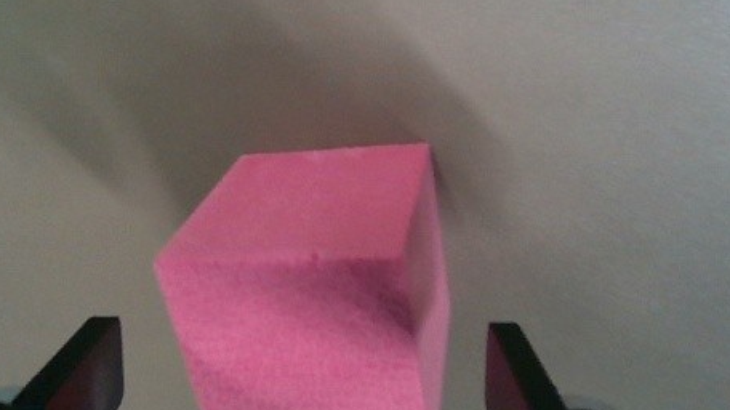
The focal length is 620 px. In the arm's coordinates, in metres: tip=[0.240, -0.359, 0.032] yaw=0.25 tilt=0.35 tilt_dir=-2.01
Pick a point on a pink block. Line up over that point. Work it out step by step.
Pink block: at (301, 279)
Where the gripper would land: (305, 353)
Error right in the image ≈ 0.005 m
Error up in the image ≈ 0.037 m
Image right, in the arm's axes = (cos(yaw), sin(yaw)) = (cos(0.25), sin(0.25)) = (0.969, 0.247)
Image up, in the arm's axes = (-sin(yaw), cos(yaw)) = (-0.247, 0.969)
Move = error right × image right + error up × image up = 0.005 × (0.969, 0.247) + 0.037 × (-0.247, 0.969) = (-0.004, 0.037) m
Target = tip + move = (0.240, -0.359) + (-0.004, 0.037) = (0.236, -0.322) m
Distance to move = √((-0.004)² + 0.037²) = 0.037 m
Lined up to begin with (within 0.02 m)? 0.037 ≥ 0.02, so no
